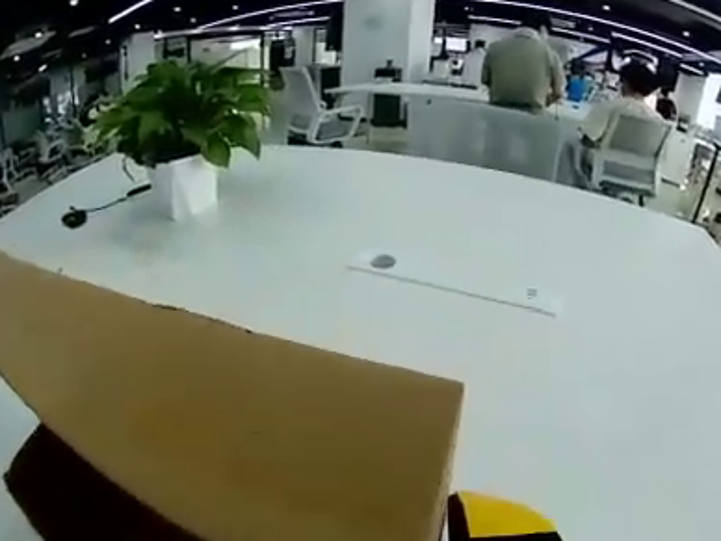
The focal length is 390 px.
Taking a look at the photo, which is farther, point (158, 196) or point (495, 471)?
point (158, 196)

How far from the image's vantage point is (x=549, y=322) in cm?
43.9

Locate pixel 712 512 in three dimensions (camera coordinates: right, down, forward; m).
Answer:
(0.308, 0.209, 0.190)

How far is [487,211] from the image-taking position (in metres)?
0.74

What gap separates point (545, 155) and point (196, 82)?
3.244ft

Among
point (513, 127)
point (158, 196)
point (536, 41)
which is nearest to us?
point (158, 196)

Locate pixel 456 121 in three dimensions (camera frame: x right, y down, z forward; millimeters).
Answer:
(300, -502, 1218)

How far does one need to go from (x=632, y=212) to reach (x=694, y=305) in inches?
16.19

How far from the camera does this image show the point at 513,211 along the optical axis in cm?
74.7

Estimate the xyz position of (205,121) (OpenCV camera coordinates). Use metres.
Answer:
(-0.291, -0.276, 0.649)

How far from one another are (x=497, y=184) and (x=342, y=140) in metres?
2.10

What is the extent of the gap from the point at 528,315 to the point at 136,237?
0.72 metres

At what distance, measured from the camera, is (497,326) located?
0.44 metres

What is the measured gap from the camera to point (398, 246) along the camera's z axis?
608 millimetres

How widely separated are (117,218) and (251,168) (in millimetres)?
388

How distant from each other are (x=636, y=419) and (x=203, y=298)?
540 mm

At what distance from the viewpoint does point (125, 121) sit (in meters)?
0.60

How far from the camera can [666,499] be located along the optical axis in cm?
21.9

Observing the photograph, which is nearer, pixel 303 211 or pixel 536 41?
pixel 303 211

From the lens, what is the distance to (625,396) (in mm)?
327

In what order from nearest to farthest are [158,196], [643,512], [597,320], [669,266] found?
[643,512] < [597,320] < [669,266] < [158,196]

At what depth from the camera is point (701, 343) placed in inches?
15.25

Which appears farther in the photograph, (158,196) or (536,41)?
(536,41)
